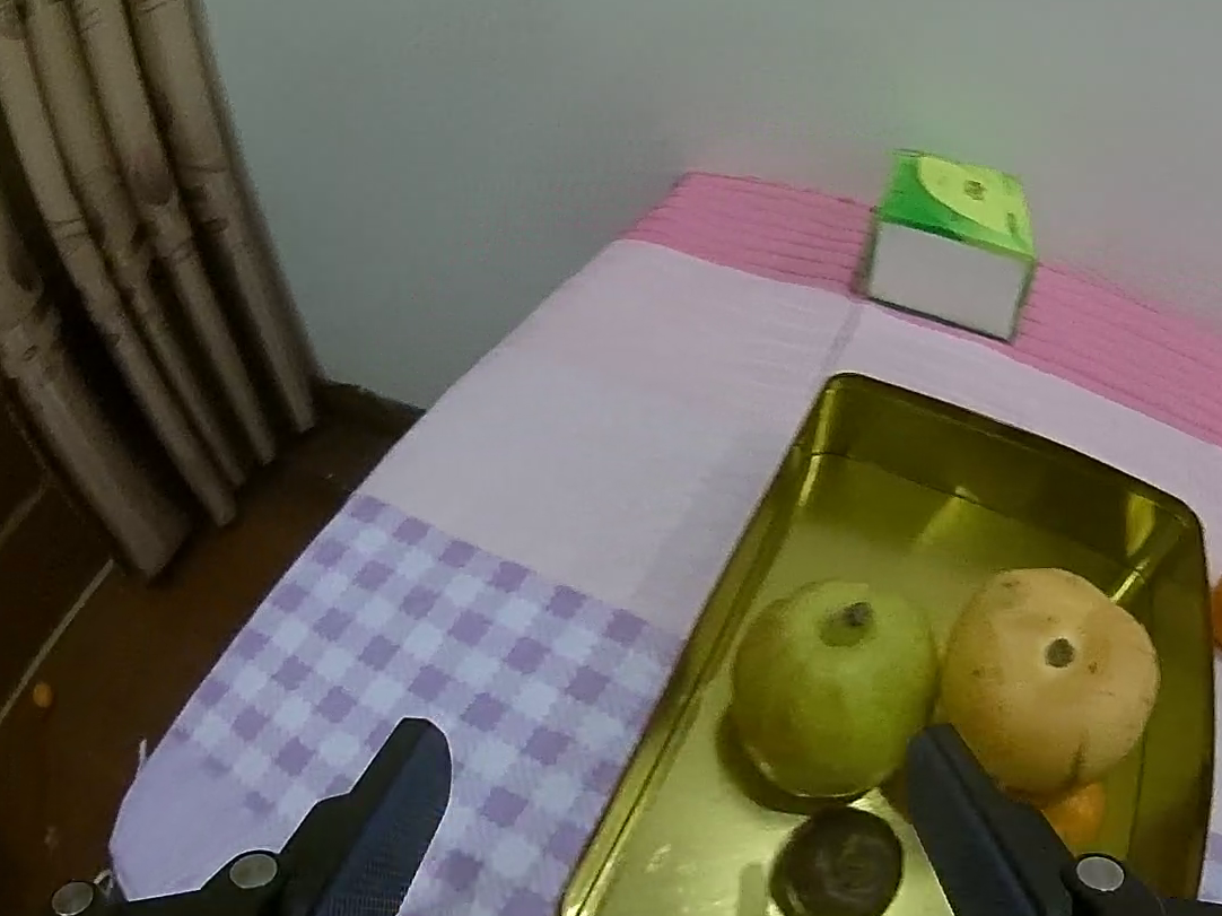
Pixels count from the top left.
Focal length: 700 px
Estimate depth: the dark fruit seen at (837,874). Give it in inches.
7

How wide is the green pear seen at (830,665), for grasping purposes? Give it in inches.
2

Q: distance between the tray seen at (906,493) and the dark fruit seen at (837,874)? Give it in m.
0.18

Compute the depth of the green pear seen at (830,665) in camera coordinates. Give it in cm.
18

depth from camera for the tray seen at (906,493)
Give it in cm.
30

